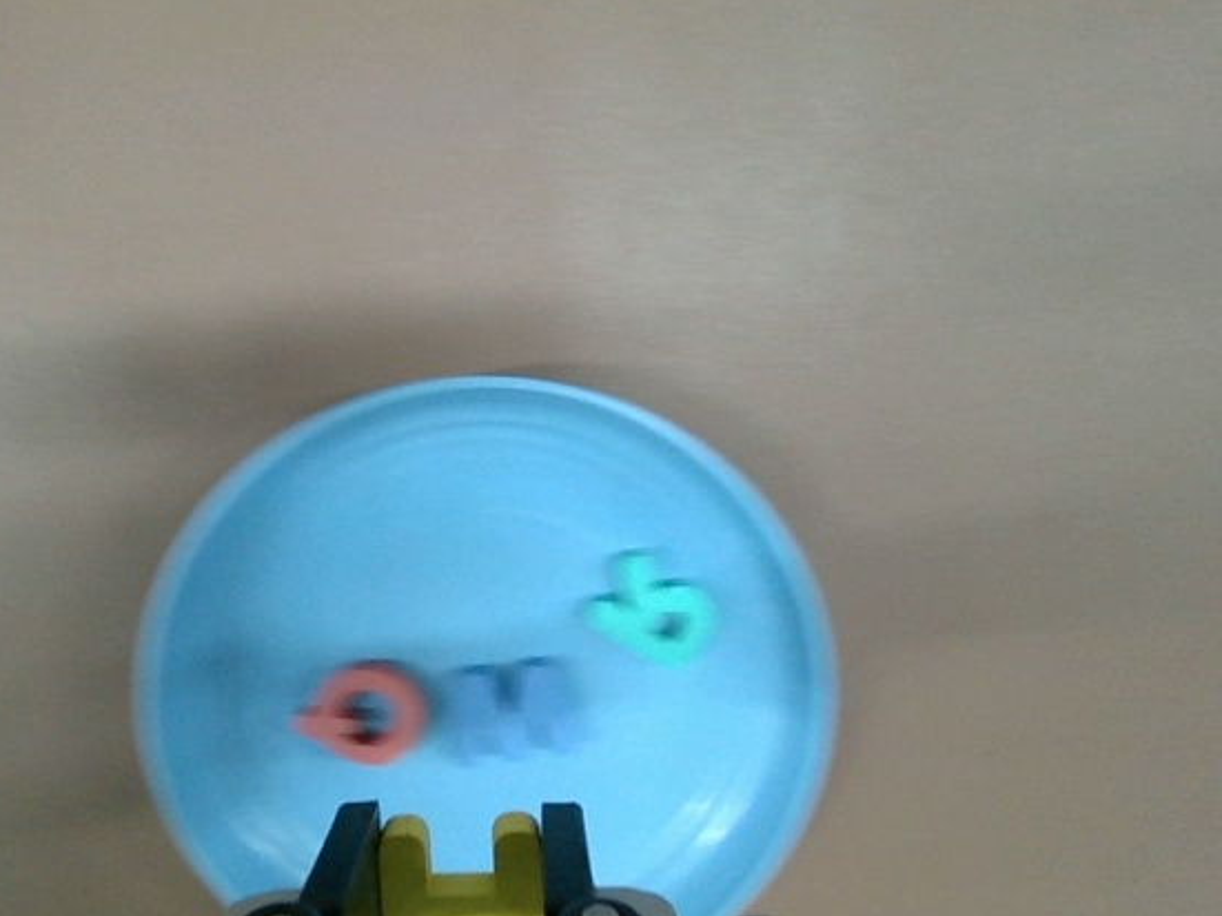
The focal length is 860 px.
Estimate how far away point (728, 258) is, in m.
0.244
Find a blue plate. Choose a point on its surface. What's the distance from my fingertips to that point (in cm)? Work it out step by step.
Where the fingertips would meet: at (460, 843), depth ≈ 16.4 cm
Blue plate: at (440, 526), depth ≈ 25.6 cm
Forward = object depth − fingertip depth = 25.6 − 16.4 = 9.2 cm
Right of the fingertips ≈ -1.2 cm
Down from the fingertips ≈ -6.1 cm
Distance = √(forward² + right² + down²) = √(9.2² + (-1.2)² + (-6.1)²) = 11.1 cm
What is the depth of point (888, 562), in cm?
26.5
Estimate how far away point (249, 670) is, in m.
0.262
